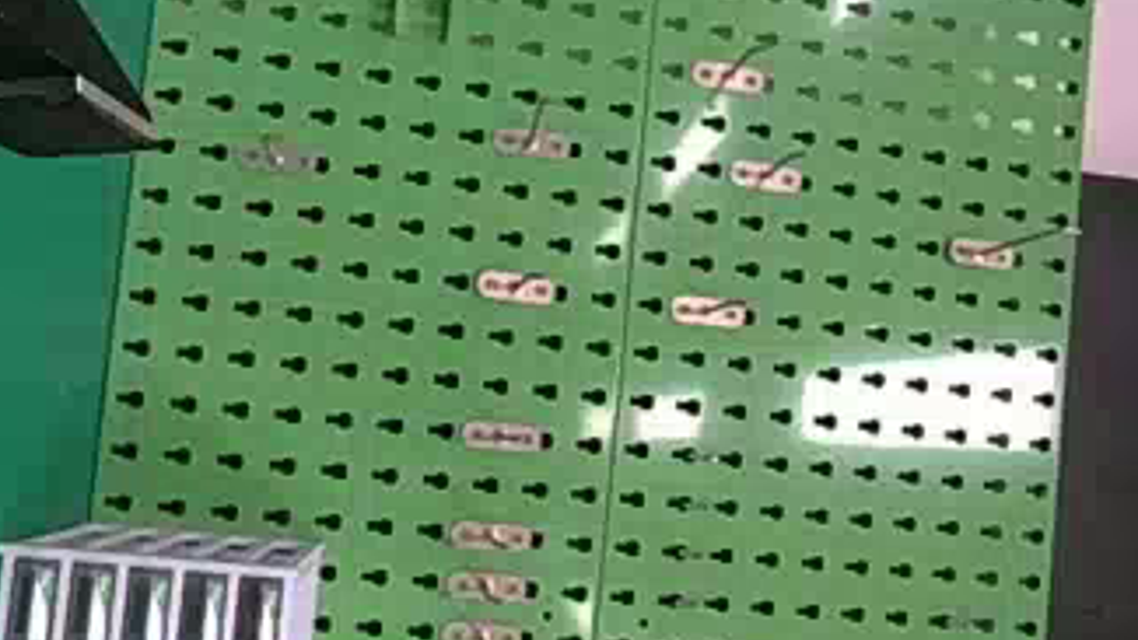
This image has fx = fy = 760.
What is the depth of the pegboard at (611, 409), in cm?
79.1
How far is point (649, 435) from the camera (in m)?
0.770
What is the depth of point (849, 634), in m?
0.788
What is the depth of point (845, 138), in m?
0.802
